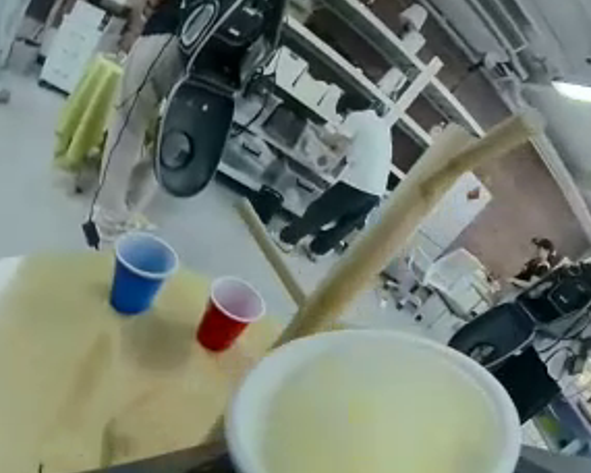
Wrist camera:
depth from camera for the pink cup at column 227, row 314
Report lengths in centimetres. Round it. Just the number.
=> 37
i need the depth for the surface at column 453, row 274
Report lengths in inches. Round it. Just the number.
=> 117
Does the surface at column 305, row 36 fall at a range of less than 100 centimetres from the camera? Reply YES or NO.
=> NO.
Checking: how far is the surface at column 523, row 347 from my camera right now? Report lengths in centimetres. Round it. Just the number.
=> 106
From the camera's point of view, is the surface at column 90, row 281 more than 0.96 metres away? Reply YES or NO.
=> NO.
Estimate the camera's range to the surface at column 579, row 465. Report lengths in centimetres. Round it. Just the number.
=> 6
